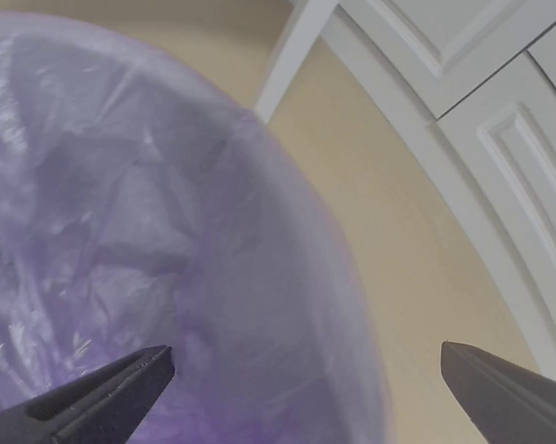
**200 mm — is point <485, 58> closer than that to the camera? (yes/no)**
no

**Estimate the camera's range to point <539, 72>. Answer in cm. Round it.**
~26 cm

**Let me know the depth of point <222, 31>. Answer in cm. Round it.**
~44 cm

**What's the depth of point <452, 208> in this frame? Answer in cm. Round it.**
~48 cm

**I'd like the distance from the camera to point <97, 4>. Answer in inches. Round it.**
~14 in

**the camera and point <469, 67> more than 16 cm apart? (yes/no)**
yes

